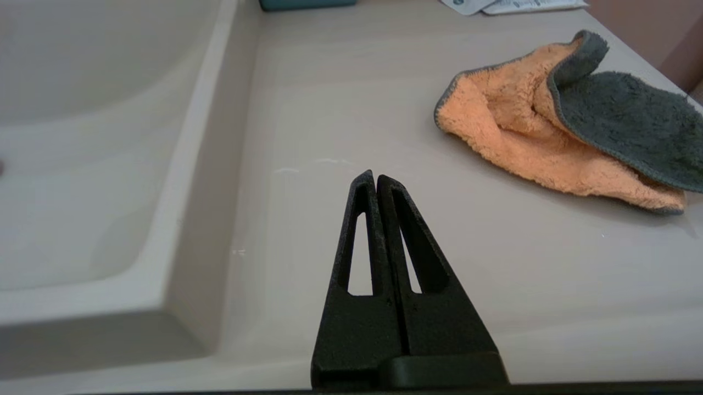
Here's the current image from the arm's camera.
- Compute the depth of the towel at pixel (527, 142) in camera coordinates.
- 27 cm
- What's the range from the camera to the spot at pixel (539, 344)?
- 18 cm
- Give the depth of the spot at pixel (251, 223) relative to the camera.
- 24 cm
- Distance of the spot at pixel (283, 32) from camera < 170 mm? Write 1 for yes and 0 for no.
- 0
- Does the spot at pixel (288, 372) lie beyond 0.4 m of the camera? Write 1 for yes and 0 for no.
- 0
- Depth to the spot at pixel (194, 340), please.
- 17 cm
